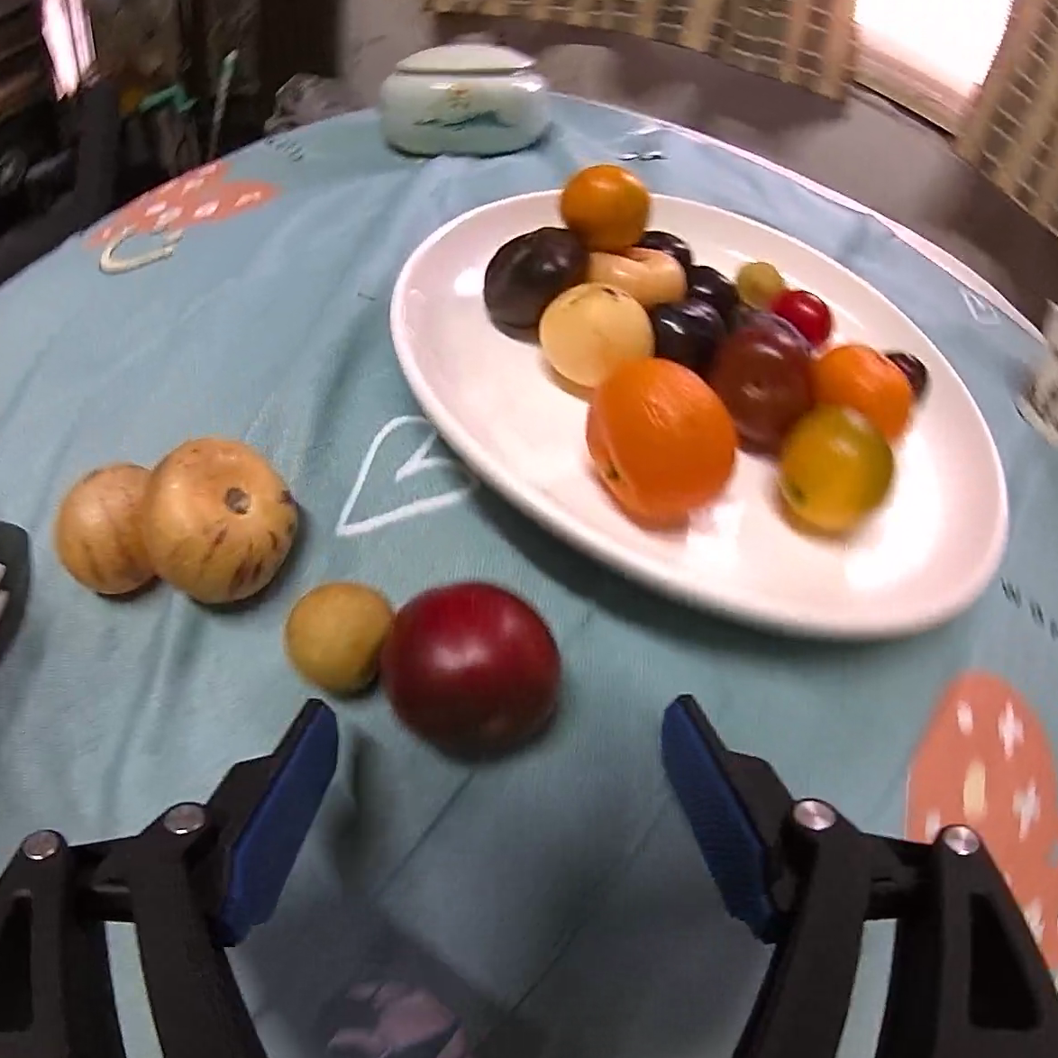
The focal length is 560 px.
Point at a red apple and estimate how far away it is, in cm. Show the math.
Location: (466, 659)
Edge pixels: (379, 668), (560, 668)
Size in pixels = 560 - 379 = 181 px
Actual size ~ 3.9 cm
Depth = focal length * actual size / size in pixels = 560 * 3.9 / 181 = 12.1 cm
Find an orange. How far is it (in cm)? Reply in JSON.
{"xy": [656, 431], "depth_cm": 13.3}
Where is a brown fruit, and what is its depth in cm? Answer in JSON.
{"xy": [101, 549], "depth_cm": 12.7}
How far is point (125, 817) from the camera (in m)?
0.111
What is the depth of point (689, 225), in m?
0.246
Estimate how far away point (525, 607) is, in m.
0.120
